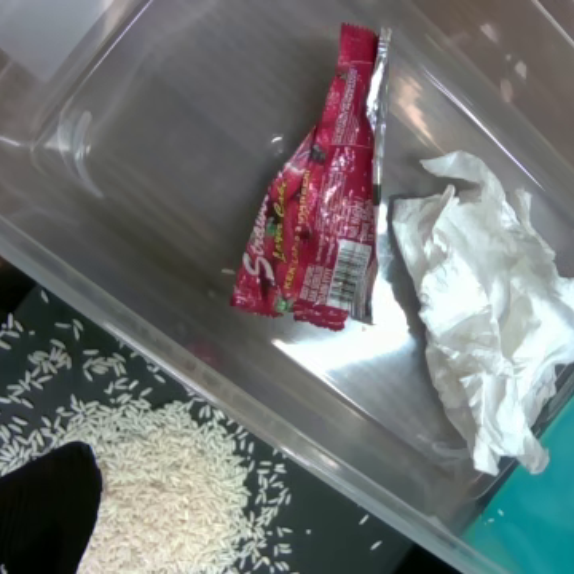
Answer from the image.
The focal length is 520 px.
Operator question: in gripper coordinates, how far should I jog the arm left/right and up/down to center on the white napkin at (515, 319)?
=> Go 81 millimetres to the right and 54 millimetres down.
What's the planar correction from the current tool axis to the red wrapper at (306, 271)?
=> The sideways and vertical offset from the gripper's axis to the red wrapper at (306, 271) is 22 millimetres to the left and 31 millimetres down.
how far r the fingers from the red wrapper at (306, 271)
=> 164 millimetres.
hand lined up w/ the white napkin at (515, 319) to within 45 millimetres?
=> no
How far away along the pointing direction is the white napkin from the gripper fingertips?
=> Roughly 153 millimetres ahead of the tips.
